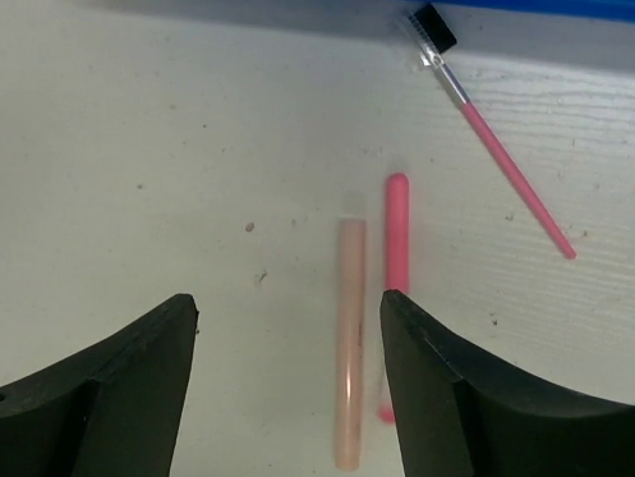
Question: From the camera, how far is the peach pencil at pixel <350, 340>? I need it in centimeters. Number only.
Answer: 25.7

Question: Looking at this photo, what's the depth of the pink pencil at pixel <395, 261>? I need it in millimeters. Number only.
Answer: 246

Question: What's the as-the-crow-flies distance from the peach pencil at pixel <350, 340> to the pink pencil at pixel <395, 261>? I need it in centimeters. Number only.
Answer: 4.7

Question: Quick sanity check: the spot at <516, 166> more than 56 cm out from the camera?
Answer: no

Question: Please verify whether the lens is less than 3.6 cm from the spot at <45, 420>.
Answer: no

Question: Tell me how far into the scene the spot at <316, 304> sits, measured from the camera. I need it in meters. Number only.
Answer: 0.264

